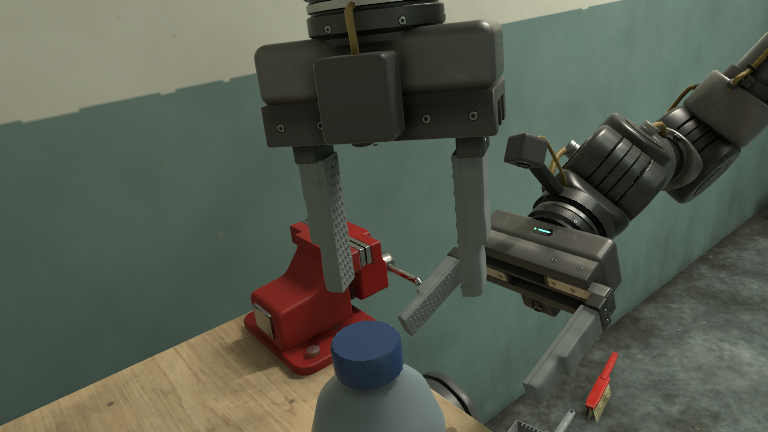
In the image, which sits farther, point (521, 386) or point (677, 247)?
point (677, 247)

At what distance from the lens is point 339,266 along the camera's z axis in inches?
11.74

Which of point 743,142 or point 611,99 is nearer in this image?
point 743,142

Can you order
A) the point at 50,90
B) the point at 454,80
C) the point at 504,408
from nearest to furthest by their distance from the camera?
1. the point at 454,80
2. the point at 50,90
3. the point at 504,408

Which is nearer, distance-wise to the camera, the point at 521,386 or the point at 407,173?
the point at 407,173

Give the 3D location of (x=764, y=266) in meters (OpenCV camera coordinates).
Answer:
(1.671, 0.222, 2.430)

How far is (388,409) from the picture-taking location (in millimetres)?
323

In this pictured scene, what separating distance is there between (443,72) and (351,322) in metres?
0.544

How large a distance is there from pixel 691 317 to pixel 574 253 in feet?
6.774

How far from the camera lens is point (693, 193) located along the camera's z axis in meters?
0.710

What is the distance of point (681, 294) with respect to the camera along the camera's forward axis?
7.547 feet

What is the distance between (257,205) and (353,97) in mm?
866

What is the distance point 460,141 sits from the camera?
0.826 ft

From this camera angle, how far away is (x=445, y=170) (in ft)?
4.465

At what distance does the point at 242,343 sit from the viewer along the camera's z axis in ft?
2.427

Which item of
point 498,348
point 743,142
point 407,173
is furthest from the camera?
point 498,348

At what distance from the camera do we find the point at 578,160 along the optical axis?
1.548 ft

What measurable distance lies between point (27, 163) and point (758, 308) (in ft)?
8.001

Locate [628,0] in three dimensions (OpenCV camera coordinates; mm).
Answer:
(741, -653, 1677)

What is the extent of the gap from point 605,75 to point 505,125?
1.549ft

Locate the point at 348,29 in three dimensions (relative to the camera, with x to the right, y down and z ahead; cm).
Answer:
(-1.5, -7.6, 22.6)

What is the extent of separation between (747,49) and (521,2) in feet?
4.976

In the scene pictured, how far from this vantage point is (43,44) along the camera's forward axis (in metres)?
0.784
